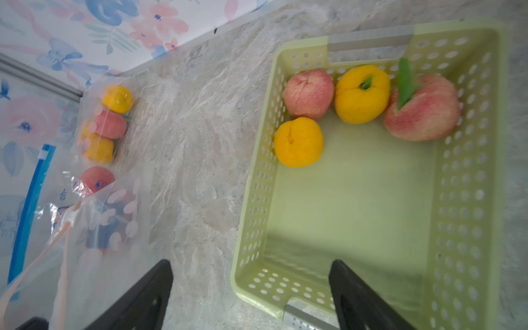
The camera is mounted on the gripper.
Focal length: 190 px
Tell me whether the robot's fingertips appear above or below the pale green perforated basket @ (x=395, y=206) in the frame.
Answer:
below
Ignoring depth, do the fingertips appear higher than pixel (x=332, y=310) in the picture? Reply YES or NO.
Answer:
YES
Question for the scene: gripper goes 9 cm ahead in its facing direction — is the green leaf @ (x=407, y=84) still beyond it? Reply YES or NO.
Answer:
YES
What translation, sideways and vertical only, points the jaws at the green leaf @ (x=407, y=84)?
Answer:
17.2 cm to the right and 7.1 cm up
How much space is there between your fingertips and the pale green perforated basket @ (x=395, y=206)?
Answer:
23.3 cm
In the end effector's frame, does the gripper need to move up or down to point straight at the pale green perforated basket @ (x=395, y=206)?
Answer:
down
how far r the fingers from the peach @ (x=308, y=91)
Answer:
22.6 cm
